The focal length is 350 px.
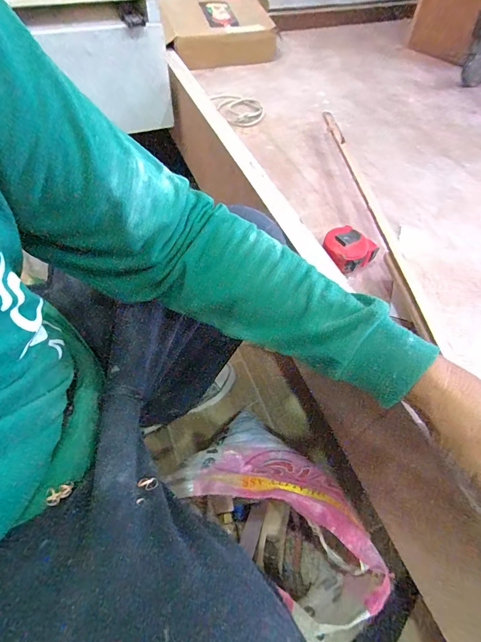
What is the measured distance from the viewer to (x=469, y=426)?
240 mm

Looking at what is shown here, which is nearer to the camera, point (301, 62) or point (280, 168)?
point (280, 168)

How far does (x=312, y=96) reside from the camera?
0.827 metres

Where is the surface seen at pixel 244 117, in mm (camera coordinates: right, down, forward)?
(7, -419, 719)

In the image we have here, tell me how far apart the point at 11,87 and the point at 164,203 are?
116mm

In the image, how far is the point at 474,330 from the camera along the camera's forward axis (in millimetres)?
394

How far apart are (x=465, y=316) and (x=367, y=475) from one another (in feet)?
0.773

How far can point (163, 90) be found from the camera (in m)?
0.795

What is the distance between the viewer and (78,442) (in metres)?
0.365

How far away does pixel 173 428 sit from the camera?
2.390 feet

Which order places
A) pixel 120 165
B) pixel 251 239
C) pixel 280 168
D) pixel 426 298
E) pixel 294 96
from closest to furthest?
pixel 120 165
pixel 251 239
pixel 426 298
pixel 280 168
pixel 294 96

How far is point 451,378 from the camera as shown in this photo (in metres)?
0.251

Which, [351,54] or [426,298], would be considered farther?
[351,54]

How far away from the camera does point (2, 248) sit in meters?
0.249

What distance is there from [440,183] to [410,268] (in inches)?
12.53

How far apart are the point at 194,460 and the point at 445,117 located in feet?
3.067

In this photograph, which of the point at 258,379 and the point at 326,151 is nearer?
the point at 326,151

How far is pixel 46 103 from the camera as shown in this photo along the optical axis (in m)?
0.213

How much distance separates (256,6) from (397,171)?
63.5 cm

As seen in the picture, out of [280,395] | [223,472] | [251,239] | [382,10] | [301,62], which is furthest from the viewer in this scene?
[382,10]

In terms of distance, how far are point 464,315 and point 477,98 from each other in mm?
824

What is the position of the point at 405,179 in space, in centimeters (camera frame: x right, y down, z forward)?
(30.6, -26.3, 64.7)

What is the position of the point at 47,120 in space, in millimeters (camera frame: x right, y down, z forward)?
(-120, -124, 216)
